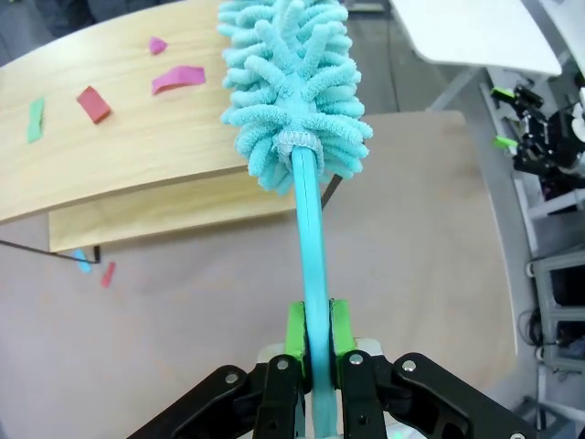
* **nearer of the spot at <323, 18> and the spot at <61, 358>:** the spot at <323, 18>
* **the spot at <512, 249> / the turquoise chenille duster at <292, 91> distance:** 1975 millimeters
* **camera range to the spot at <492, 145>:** 1758 millimeters
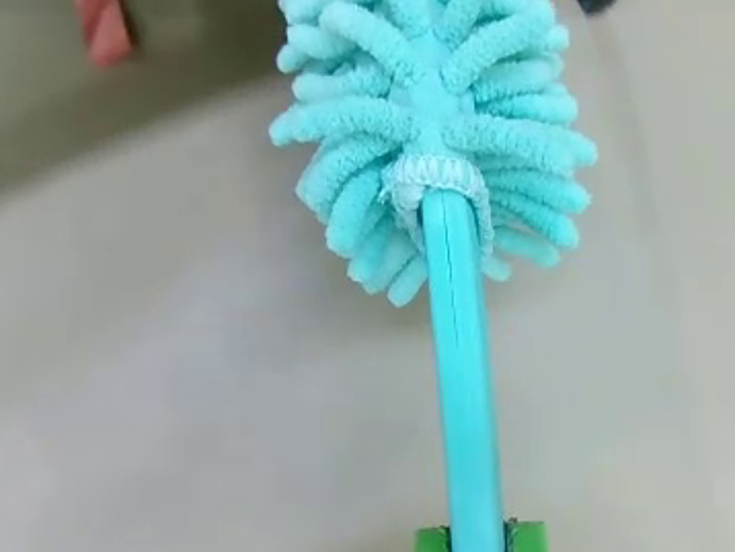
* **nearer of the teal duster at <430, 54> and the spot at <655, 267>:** the teal duster at <430, 54>
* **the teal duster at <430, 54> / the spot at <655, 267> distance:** 193 millimeters
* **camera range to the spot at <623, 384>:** 285 millimeters
